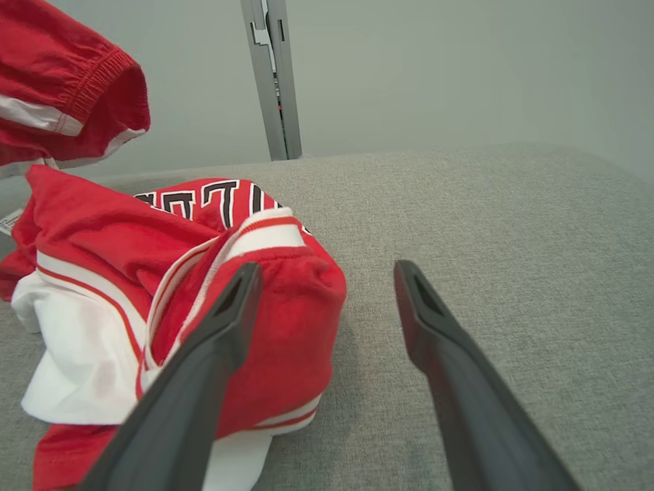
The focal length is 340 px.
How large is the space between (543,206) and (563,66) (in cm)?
52.5

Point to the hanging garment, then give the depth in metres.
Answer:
(1,82), 0.202 metres

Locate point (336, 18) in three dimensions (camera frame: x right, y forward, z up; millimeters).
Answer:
(16, 583, 400)

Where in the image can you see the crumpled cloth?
[104,238]

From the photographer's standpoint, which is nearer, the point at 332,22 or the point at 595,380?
the point at 595,380

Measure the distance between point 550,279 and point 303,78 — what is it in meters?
0.568

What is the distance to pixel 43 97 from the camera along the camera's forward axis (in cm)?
21.1

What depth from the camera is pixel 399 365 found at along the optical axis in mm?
186

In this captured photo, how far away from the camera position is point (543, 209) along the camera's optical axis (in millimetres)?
301

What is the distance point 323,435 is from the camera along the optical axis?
0.529 feet

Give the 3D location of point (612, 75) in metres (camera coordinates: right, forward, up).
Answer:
(0.562, 0.654, 0.335)

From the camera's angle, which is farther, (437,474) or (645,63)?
(645,63)

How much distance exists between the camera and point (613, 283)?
0.754 feet

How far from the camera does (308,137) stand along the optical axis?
2.327 feet

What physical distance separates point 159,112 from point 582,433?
0.740m

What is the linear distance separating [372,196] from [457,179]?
0.096 metres

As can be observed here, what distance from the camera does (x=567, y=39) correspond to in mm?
608

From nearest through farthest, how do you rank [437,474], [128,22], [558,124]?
[437,474] < [128,22] < [558,124]

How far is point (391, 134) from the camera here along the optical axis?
28.13 inches
